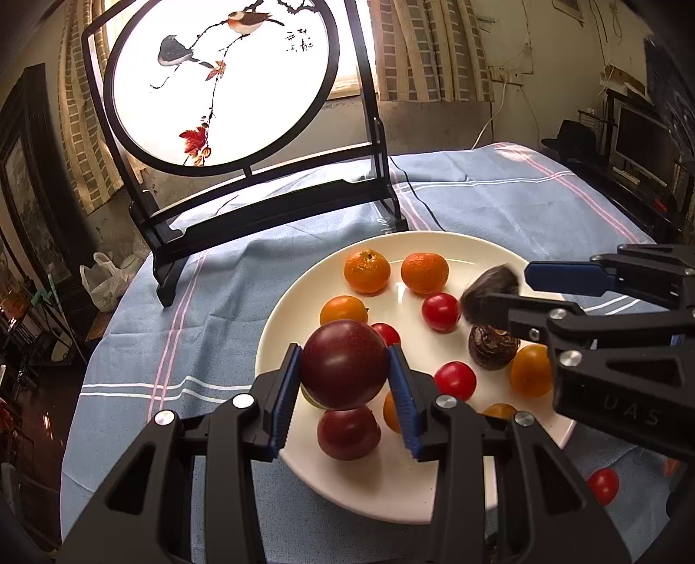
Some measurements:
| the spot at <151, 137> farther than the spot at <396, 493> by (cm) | 10.6 |
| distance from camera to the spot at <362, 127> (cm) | 88.4 |
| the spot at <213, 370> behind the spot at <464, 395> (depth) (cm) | 7.3 |
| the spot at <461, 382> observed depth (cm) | 15.1 |
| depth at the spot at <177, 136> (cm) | 24.2 |
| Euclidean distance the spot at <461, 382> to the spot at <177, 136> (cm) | 38.1 |
